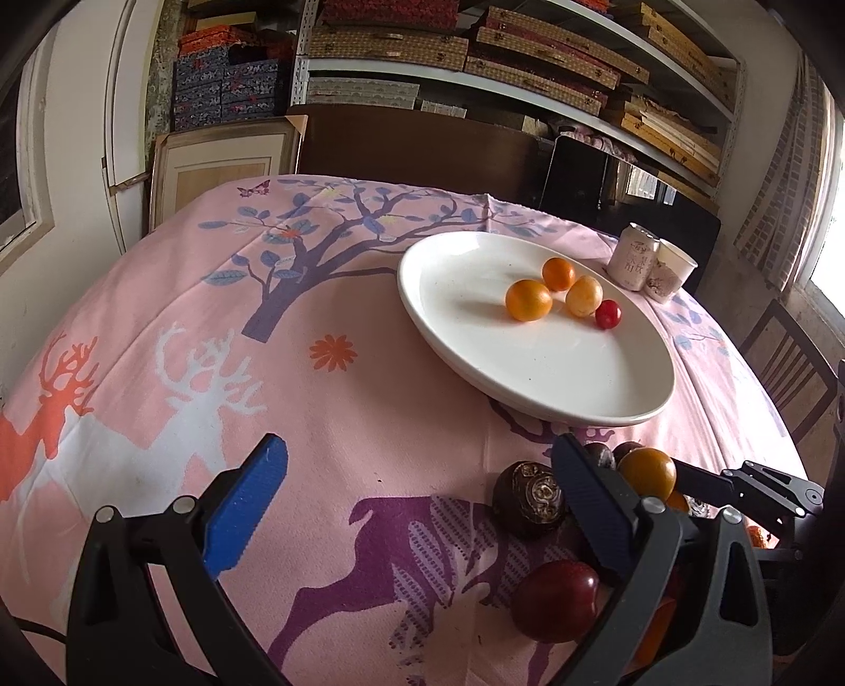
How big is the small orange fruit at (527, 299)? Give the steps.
Physical size ≈ 3.5 cm
Edge pixels: (521, 280), (534, 320)
Size in pixels = √((534 - 521)² + (320 - 280)²) = 42 px
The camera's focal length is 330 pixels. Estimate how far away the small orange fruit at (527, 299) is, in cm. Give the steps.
Depth = focal length × physical size / size in pixels = 330 × 3.5 / 42 = 27.5 cm
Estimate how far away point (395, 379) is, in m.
0.207
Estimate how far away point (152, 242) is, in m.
0.272
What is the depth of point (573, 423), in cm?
16.4
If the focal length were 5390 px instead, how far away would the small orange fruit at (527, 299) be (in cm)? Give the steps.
Depth = focal length × physical size / size in pixels = 5390 × 3.5 / 42 = 449.2 cm
